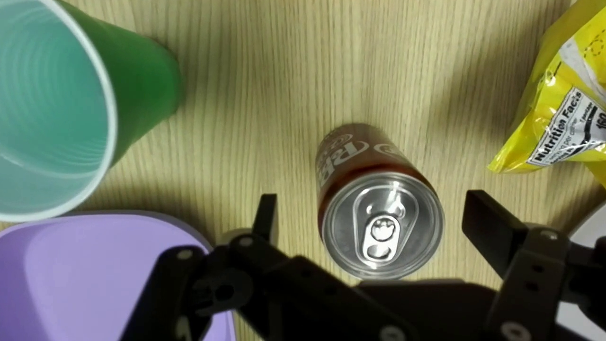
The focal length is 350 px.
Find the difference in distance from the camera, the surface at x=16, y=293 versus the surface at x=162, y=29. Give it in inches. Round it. 2
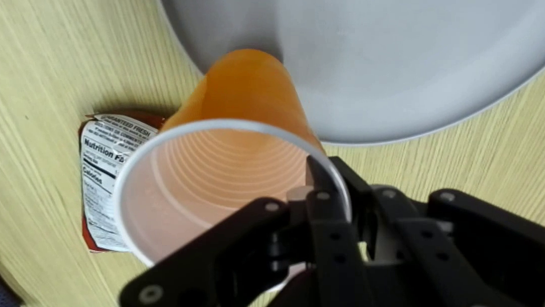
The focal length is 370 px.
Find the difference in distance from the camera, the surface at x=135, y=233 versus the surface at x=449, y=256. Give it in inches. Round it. 2
